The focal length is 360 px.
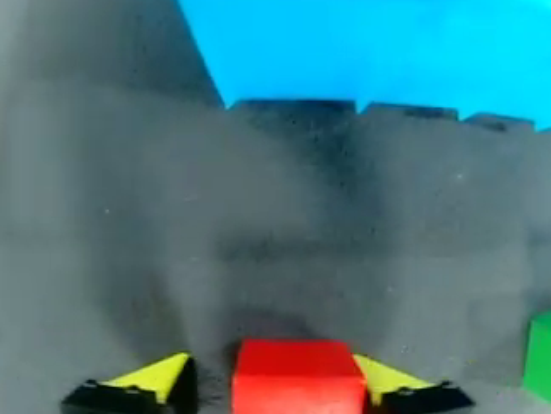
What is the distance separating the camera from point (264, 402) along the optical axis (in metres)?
0.07

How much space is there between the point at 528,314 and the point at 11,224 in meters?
0.18

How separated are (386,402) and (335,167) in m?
0.06

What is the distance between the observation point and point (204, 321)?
96 mm

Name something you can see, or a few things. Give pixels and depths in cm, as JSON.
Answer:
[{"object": "blue box", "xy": [424, 46], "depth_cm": 5.7}, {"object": "red cube", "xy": [298, 408], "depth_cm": 6.8}]

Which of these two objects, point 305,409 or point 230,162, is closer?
point 305,409

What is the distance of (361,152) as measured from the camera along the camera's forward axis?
99 millimetres

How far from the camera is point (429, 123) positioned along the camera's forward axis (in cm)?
10.0

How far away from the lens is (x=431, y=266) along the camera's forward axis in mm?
98

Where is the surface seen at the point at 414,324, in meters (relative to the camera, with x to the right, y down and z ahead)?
(0.042, 0.035, 0.097)

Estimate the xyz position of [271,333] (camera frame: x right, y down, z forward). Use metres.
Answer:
(-0.001, 0.035, 0.097)

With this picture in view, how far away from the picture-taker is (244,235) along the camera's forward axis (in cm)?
9.7

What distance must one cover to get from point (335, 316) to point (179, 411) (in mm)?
51

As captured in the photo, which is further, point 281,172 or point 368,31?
point 281,172

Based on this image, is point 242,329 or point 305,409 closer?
point 305,409

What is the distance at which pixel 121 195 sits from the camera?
97 mm

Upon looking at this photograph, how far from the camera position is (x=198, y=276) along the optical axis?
9.7cm
